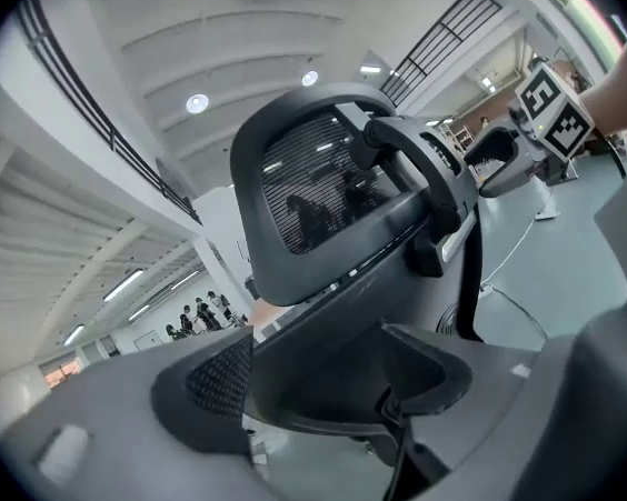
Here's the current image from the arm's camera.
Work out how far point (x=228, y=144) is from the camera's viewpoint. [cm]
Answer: 520.9 centimeters
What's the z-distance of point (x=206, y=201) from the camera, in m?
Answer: 3.629 meters
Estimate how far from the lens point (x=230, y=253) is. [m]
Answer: 3.676 meters
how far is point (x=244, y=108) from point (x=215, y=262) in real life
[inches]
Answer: 194.5 inches
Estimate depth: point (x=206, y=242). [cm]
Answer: 295.3 centimeters
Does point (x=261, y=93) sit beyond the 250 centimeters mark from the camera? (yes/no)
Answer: yes
